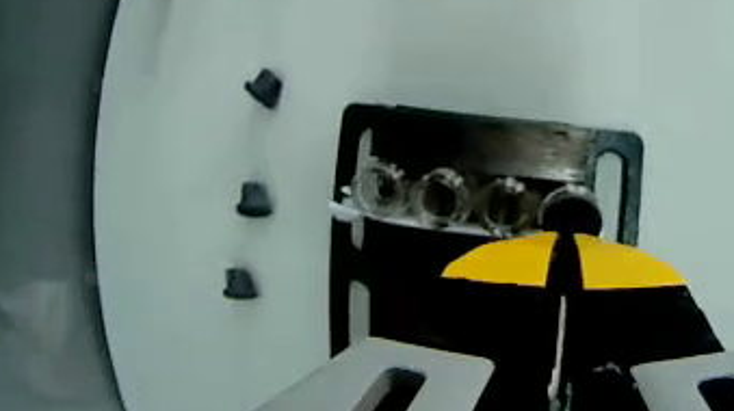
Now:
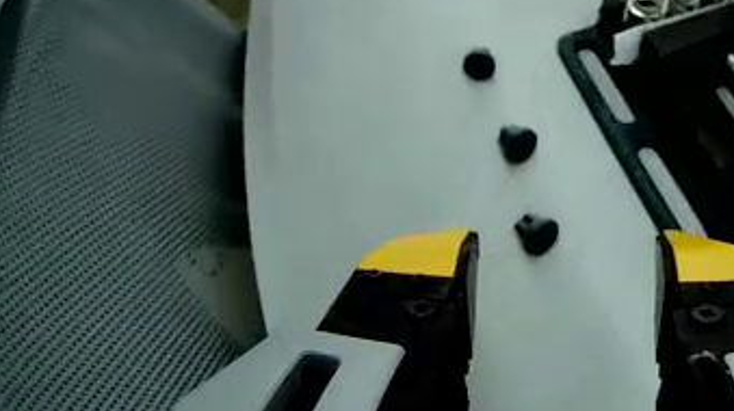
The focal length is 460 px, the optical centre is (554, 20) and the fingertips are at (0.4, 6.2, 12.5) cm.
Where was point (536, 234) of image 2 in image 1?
[236, 284]
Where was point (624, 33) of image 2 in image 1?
[349, 204]
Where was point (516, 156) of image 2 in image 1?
[250, 213]
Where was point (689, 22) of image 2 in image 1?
[417, 233]
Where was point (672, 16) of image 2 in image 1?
[407, 216]
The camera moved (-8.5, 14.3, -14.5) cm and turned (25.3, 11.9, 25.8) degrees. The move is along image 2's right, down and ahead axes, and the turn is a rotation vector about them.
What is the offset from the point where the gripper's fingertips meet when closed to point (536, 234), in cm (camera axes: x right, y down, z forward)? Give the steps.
In image 1: (236, 284)
Lens distortion: too large to triangulate
Depth by eye ≈ 18.4 cm
Right of the camera ≈ -0.7 cm
Down from the camera ≈ 9.3 cm
From the fingertips = (right, down, depth) − fingertips = (-0.7, 9.3, 18.4) − (0.4, 6.2, 12.5) = (-1.1, 3.1, 5.9) cm
If I closed now, would that point be between the fingertips? no
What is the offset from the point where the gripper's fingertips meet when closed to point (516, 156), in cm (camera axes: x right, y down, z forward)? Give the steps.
In image 1: (250, 213)
Lens distortion: too large to triangulate
Depth by eye ≈ 21.7 cm
Right of the camera ≈ -1.8 cm
Down from the camera ≈ 6.7 cm
From the fingertips = (right, down, depth) − fingertips = (-1.8, 6.7, 21.7) − (0.4, 6.2, 12.5) = (-2.2, 0.5, 9.2) cm
If I closed now, would that point be between the fingertips? no
